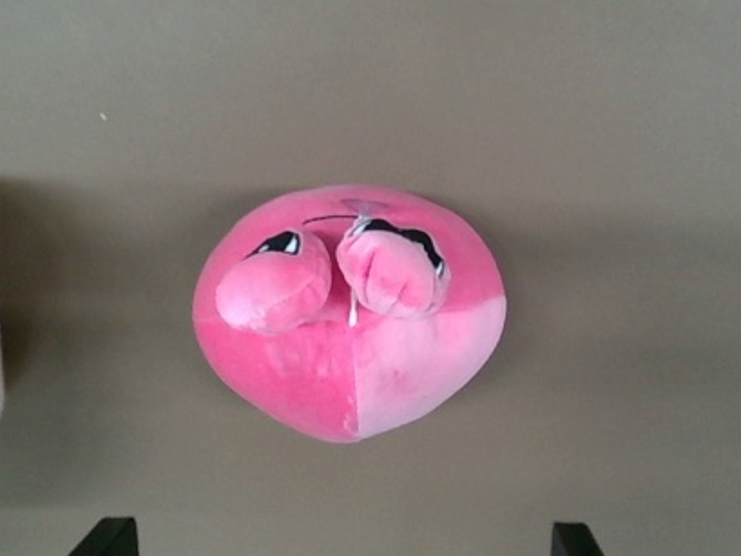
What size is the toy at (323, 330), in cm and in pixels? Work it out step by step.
Physical size ≈ 15.9 cm
Opposite edges: (252, 402), (445, 209)
Size in the image = √((445 - 252)² + (402 - 209)²) = 273 px
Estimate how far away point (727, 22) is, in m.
0.454
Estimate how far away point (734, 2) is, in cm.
45.0
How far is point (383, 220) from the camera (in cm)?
34.6
